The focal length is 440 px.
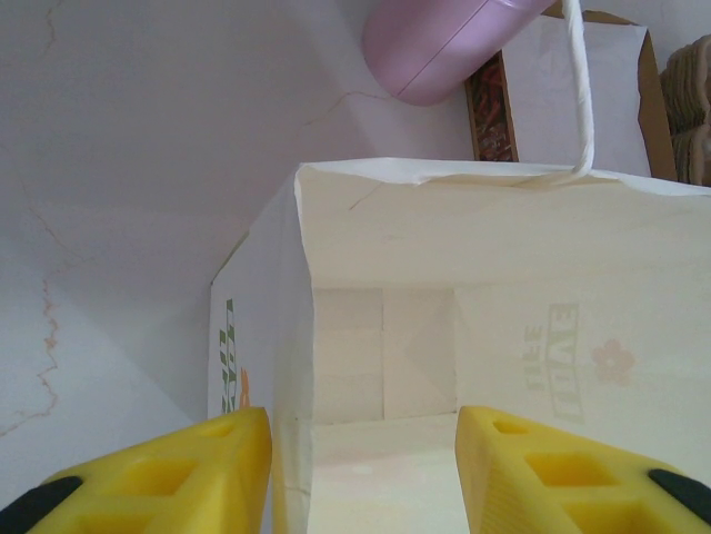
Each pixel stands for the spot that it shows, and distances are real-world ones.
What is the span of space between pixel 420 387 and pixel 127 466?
1.066ft

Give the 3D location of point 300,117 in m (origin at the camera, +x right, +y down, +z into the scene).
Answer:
(-0.046, -0.124, 0.363)

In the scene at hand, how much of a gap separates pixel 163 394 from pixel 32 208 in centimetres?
14.9

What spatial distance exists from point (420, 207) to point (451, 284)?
252 millimetres

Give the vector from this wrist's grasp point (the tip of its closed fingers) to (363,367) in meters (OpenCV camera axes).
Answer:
(0.005, 0.047, 0.261)

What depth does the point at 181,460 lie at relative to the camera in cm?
7.1

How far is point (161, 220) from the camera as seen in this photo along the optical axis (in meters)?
0.311

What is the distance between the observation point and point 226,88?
0.342m

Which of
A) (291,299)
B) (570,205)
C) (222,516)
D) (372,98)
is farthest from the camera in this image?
(372,98)

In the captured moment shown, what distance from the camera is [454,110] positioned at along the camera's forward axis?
427 mm

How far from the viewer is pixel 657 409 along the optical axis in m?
0.220

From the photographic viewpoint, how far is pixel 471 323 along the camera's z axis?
0.370 metres

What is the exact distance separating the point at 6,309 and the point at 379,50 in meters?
0.337

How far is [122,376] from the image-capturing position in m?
0.288

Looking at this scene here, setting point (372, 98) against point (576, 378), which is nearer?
point (576, 378)

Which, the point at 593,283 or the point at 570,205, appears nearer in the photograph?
the point at 570,205

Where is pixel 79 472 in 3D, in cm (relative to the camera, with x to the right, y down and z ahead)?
(-4.2, 3.1, 6.6)

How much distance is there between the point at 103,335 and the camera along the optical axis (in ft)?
0.943

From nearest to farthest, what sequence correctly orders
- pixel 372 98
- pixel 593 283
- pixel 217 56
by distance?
pixel 593 283 → pixel 217 56 → pixel 372 98

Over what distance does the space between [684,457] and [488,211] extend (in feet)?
0.587

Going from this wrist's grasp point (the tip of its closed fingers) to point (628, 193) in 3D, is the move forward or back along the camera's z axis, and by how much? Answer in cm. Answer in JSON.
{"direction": "forward", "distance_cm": 2.0}

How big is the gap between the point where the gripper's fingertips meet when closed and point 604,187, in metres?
0.084

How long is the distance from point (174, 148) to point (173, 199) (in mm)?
39

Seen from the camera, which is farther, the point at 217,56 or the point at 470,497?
the point at 217,56

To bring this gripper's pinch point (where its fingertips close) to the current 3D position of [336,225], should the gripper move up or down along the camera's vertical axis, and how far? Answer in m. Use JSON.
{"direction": "up", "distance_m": 0.048}

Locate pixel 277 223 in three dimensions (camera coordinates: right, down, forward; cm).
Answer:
(-1.7, -0.9, 9.2)

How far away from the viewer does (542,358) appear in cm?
28.9
